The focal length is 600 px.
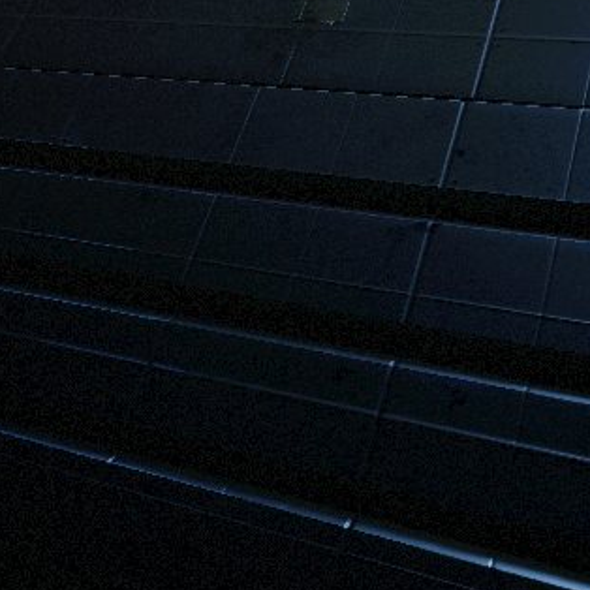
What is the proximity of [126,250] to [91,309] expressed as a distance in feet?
1.51

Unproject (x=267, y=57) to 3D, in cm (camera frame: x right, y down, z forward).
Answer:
(-17, -185, 509)

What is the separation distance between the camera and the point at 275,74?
4.98 m

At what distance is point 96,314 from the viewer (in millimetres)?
4168

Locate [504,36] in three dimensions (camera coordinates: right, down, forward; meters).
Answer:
(1.56, -1.87, 4.45)

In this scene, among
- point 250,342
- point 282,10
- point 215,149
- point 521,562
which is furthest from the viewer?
point 282,10

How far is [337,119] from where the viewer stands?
4.29 meters

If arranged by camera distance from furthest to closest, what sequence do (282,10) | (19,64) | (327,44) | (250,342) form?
(19,64), (282,10), (327,44), (250,342)

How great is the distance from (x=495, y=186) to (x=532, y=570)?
223 cm

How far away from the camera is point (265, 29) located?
524cm

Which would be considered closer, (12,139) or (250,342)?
(250,342)

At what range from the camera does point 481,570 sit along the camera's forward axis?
272cm

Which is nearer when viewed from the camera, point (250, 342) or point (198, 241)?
point (250, 342)

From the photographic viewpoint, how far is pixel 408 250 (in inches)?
144

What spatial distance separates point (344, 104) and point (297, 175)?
2.05ft

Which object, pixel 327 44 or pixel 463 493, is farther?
pixel 327 44

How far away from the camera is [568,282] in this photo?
127 inches

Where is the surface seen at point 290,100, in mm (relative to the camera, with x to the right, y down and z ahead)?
(4, -1356, 4500)

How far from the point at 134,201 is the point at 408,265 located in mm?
2056

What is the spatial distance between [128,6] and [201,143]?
211cm

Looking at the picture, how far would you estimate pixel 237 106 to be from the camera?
182 inches

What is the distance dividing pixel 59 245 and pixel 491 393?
10.4ft

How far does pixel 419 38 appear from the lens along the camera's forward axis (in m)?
4.69
